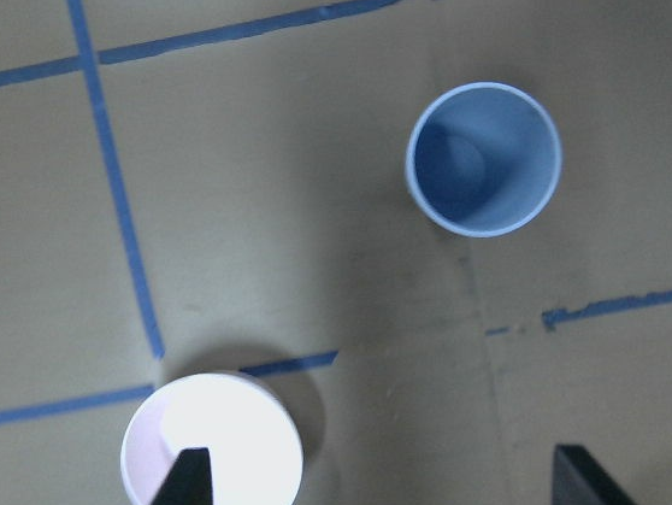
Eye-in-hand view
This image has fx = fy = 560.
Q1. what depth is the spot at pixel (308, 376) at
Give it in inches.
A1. 16.1 inches

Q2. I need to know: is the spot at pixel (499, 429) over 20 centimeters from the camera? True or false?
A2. true

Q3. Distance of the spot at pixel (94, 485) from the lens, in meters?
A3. 0.422 meters

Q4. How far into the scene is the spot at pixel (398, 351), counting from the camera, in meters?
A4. 0.407 meters

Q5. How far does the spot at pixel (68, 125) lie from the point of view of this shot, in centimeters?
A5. 39.3 centimeters

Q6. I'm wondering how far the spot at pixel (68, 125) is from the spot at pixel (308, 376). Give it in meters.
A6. 0.247 meters

